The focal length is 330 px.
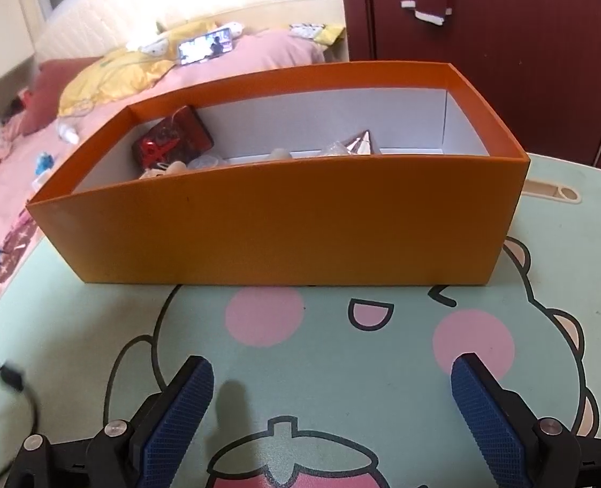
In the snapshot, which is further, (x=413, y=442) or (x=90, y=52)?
(x=90, y=52)

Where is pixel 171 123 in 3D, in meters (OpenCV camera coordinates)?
(-0.094, -0.087, 0.215)

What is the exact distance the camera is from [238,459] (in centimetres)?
10.0

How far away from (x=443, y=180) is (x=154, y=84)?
2.836ft

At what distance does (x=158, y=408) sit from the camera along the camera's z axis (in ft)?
0.256

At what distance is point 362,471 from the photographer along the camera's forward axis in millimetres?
90

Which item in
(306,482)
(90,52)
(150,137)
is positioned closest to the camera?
(306,482)

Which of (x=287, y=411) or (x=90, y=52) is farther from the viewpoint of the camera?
(x=90, y=52)

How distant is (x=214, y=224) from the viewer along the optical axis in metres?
0.129

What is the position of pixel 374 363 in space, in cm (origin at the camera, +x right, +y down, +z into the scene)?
(2.8, 4.6, 12.1)

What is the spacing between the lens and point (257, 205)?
0.120m

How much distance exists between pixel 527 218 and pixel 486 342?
9.4cm

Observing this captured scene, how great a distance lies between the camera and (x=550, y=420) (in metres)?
0.058

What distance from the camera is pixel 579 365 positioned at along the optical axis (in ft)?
0.313

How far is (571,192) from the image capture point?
0.563ft

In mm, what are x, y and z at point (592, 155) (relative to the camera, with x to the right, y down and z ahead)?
(801, -272, 627)

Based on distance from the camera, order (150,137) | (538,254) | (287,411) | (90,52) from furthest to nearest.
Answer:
1. (90,52)
2. (150,137)
3. (538,254)
4. (287,411)

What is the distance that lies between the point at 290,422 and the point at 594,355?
5.31 inches

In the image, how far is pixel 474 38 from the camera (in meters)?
0.609

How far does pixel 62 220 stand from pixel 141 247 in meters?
0.052

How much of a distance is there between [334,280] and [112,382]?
4.72 inches

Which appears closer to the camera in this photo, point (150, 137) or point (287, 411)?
point (287, 411)

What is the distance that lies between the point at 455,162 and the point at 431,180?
10 mm
